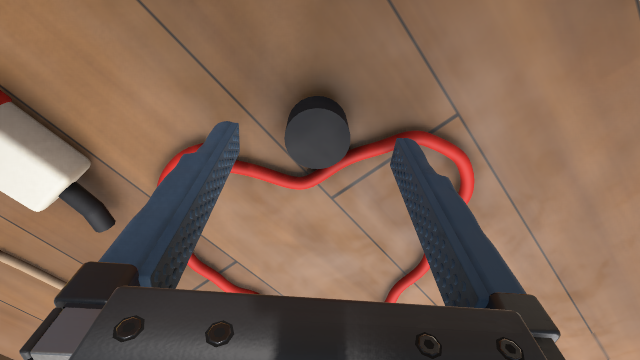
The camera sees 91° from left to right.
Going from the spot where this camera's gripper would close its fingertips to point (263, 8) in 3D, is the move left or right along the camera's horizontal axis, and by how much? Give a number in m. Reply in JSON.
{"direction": "left", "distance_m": 0.025}

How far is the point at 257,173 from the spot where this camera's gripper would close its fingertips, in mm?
43

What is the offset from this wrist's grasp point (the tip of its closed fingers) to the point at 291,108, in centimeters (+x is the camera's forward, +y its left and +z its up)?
(0.7, 1.4, 2.1)

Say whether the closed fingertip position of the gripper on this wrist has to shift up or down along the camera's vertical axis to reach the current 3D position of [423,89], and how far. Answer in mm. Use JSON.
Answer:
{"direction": "up", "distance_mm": 30}

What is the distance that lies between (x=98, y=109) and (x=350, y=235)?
170mm

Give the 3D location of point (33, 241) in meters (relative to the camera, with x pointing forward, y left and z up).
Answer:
(0.224, 0.203, -0.044)

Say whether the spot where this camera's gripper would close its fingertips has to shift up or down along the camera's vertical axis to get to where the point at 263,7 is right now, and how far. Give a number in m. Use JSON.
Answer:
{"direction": "up", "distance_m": 0.062}

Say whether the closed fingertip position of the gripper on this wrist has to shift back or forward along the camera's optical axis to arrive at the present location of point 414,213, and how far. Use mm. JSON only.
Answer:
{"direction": "back", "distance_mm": 39}

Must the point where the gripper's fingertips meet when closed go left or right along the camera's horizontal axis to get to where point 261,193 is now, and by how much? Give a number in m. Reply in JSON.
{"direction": "left", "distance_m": 0.036}

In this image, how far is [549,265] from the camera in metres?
0.240

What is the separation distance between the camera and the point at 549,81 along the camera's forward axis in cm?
16.7

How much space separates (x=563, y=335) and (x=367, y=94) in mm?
296

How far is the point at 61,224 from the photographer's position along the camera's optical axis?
0.216m

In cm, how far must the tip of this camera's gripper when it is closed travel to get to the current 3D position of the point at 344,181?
4.1

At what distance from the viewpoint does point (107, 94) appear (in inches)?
6.67

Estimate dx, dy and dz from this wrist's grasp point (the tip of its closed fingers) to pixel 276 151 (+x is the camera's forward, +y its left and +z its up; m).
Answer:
(0.021, 0.024, -0.002)

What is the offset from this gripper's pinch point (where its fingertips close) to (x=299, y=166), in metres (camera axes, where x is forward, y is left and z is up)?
(0.026, 0.011, -0.010)

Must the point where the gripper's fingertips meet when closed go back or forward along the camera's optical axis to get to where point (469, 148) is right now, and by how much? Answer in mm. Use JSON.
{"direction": "forward", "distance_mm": 21}

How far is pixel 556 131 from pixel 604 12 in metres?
0.061

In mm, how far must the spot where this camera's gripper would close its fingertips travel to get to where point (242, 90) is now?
49
